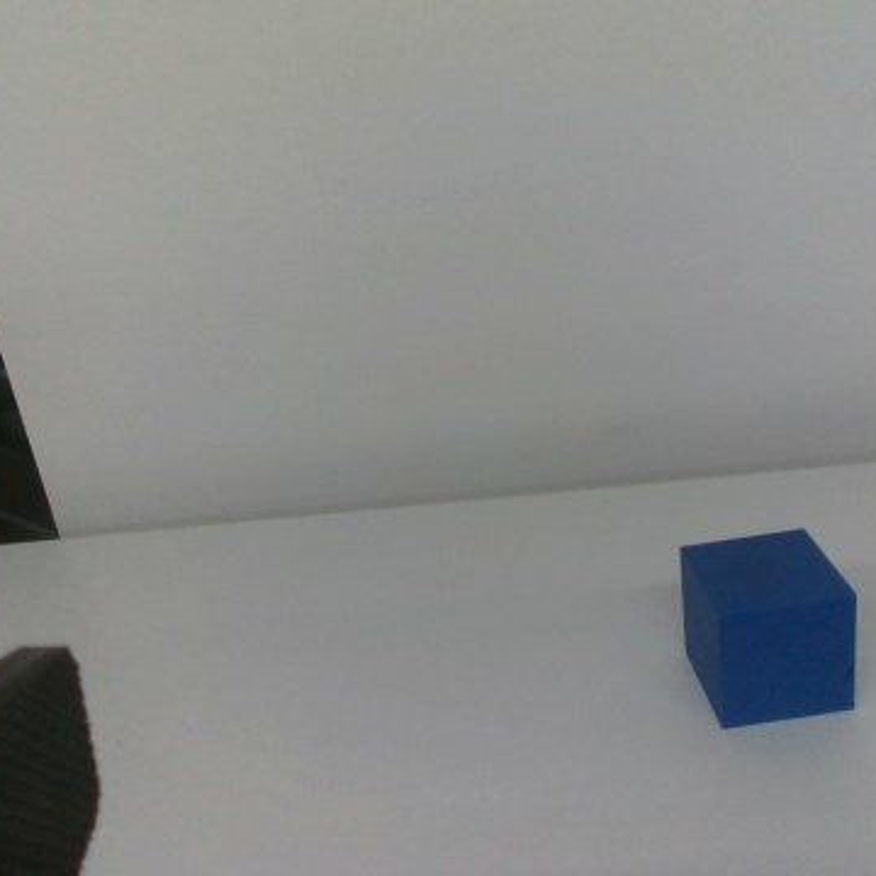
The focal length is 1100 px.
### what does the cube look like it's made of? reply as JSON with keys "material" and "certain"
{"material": "painted wood or plastic", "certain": false}

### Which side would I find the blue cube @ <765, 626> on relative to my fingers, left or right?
right

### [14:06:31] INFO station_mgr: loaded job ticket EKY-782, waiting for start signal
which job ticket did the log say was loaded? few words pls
Job ticket EKY-782

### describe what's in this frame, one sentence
A blue cube sits at the right on a plain white surface with a pale upright panel behind it, and a dark ridged gripper finger pokes in at the lower left.

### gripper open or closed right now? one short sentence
Can't tell for sure, since only one finger is in view.

